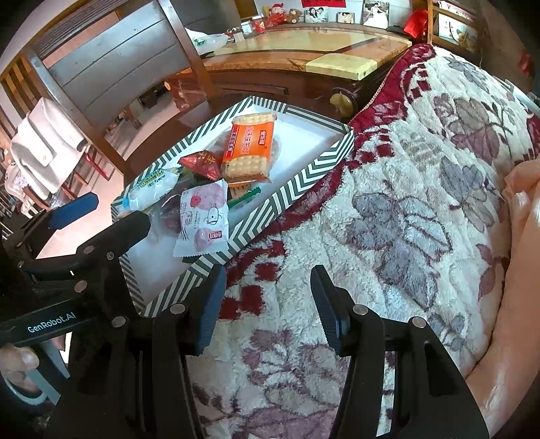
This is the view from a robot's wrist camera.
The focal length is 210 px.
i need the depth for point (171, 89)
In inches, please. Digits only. 47.6
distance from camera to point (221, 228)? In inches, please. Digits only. 7.2
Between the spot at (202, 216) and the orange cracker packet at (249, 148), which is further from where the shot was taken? orange cracker packet
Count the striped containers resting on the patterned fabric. There is one striped container on the fabric.
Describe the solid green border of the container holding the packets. The container's border isn't solid green; it has dark and white stripes.
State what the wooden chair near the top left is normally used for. Sitting on.
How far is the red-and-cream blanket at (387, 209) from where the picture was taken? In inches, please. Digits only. 8.3
